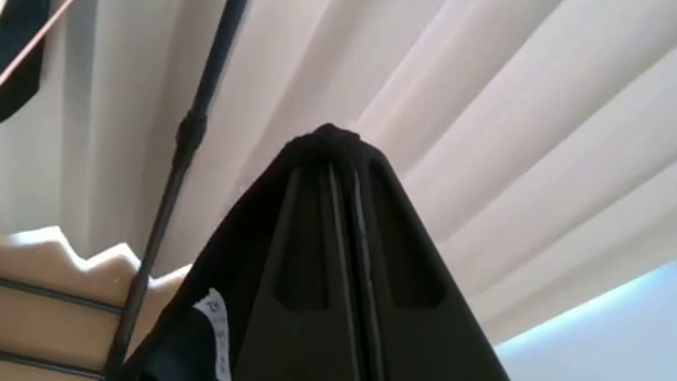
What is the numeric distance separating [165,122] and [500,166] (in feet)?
1.974

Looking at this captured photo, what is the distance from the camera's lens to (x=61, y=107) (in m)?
0.831

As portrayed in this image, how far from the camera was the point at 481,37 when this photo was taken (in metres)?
0.698

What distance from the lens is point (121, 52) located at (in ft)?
2.339

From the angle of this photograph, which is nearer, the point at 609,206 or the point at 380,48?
the point at 380,48

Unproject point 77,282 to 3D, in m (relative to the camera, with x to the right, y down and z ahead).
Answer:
(-0.641, 0.226, 1.157)

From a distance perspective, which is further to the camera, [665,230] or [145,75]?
[665,230]

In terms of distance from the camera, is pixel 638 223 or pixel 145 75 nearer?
pixel 145 75

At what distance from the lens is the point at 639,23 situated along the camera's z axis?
0.668m

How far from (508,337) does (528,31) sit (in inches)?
39.36

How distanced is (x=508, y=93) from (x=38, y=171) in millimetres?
918

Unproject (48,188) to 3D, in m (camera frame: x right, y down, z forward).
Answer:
(-0.639, -0.005, 1.028)

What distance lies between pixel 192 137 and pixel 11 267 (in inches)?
32.74

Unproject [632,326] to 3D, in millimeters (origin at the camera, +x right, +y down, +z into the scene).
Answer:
(659, 307, 1157)

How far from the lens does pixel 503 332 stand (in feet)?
4.651

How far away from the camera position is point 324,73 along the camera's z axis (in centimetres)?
76.1

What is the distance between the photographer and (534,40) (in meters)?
0.698

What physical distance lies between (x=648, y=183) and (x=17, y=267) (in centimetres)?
134.7

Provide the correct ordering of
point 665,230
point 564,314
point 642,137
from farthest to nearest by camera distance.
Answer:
point 564,314, point 665,230, point 642,137

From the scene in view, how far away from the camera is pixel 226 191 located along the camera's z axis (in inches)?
39.34

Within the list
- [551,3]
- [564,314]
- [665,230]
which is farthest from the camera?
[564,314]

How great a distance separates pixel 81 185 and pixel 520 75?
0.854 metres

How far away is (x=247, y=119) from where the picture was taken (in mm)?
844
